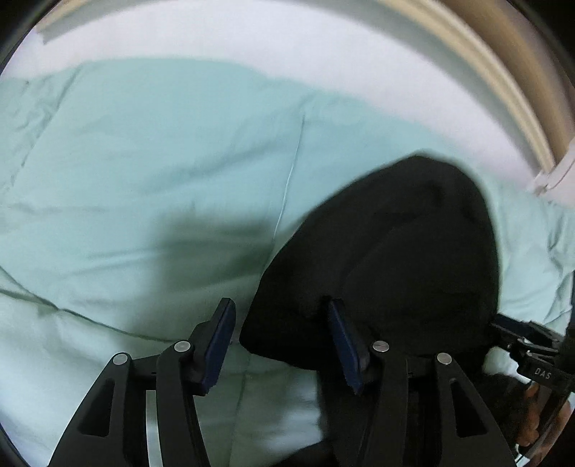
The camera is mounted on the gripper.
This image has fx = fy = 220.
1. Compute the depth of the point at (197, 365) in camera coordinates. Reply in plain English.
The distance between the lens and the point at (197, 365) is 2.6 inches.
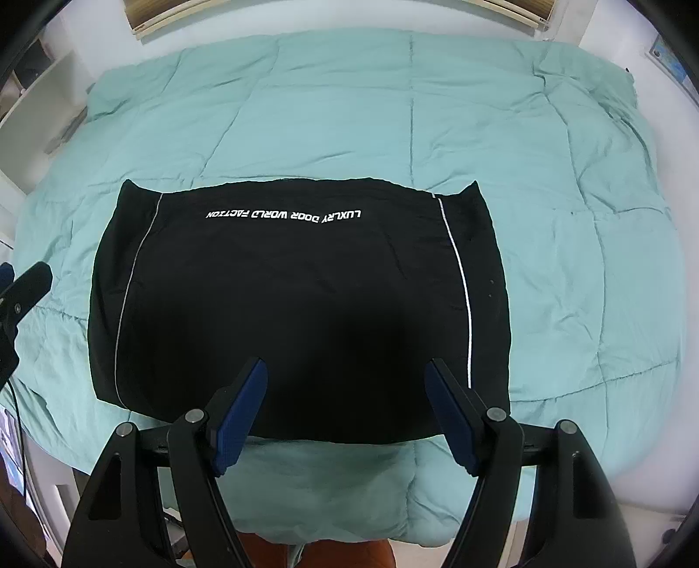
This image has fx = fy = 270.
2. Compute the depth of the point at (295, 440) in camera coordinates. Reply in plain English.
The distance between the lens and the point at (295, 440) is 9.3 inches.
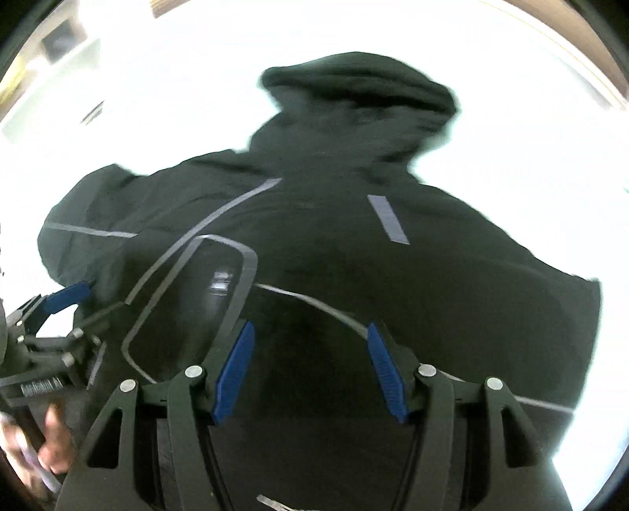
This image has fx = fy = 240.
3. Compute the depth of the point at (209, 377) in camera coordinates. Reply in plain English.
The distance between the lens and the point at (209, 377) is 2.9 inches.
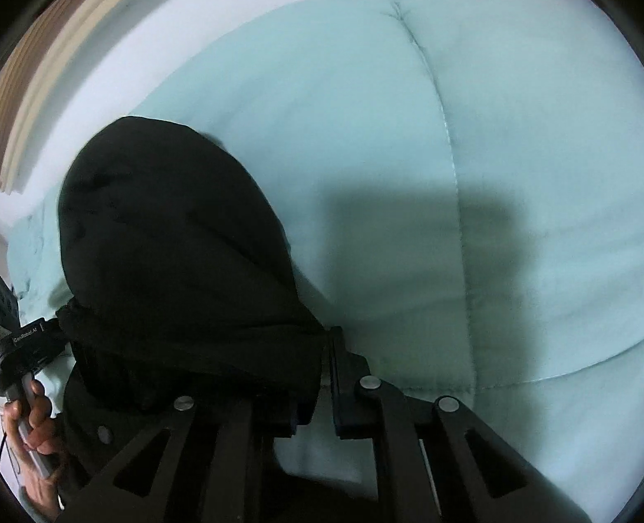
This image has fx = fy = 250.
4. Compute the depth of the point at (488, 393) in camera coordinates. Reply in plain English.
The distance between the lens and the point at (488, 393) is 3.8 inches.
